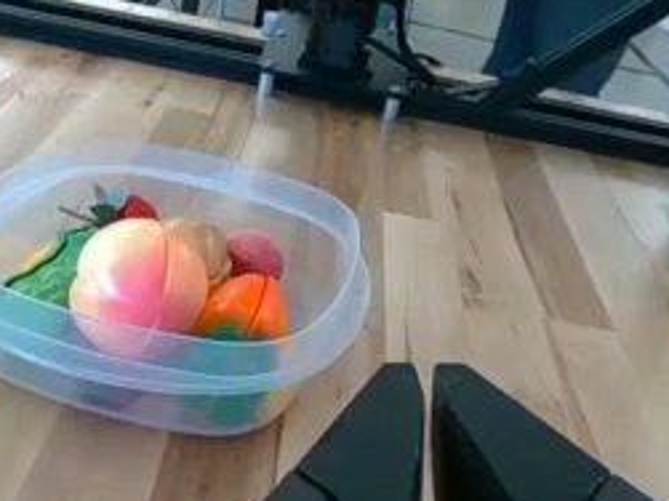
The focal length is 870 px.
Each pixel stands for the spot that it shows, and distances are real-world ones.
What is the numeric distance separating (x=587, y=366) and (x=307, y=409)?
16.4cm

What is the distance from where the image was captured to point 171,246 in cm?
35.6

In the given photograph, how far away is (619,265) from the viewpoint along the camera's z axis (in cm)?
56.7

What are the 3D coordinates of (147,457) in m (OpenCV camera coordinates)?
(-0.071, 0.079, 0.331)

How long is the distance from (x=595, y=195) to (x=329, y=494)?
2.099 ft

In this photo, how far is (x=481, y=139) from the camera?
2.419ft

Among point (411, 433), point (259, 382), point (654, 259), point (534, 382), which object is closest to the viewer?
point (411, 433)

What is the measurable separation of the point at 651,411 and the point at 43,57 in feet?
1.75

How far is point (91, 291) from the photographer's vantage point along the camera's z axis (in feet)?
1.13

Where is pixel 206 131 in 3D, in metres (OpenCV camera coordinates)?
(-0.093, -0.086, 0.633)

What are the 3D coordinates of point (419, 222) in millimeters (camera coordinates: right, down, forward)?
(56, -18, 567)

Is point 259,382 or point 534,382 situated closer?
point 259,382

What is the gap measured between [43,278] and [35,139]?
0.742 feet

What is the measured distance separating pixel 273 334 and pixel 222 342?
40mm

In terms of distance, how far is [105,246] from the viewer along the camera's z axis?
351 millimetres

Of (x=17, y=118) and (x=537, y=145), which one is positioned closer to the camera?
(x=17, y=118)

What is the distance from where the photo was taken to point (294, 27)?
0.77 metres

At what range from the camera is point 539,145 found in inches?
29.61

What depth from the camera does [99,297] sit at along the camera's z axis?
341 millimetres

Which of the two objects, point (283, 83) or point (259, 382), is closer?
point (259, 382)

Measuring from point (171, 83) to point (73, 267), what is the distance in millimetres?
366

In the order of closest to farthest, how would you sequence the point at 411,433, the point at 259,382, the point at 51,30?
the point at 411,433 < the point at 259,382 < the point at 51,30

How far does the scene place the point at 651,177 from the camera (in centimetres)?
73.7
